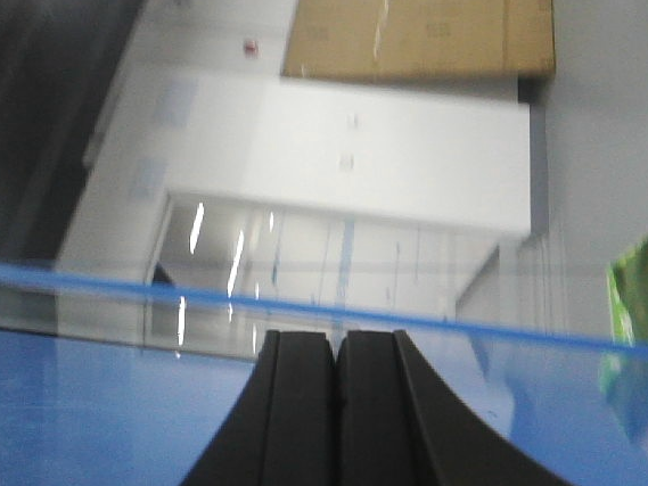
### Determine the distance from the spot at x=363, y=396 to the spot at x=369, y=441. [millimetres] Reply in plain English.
Straight-line distance, the spot at x=363, y=396 to the spot at x=369, y=441: 10 mm.

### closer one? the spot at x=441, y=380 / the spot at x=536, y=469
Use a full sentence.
Of the spot at x=441, y=380 and the spot at x=536, y=469, the lower depth value goes to the spot at x=536, y=469.

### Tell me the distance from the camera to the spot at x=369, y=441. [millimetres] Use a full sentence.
The spot at x=369, y=441 lies at roughly 91 mm from the camera.

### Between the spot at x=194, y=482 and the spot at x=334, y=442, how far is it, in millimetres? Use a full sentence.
Between the spot at x=334, y=442 and the spot at x=194, y=482, the distance is 22 mm.

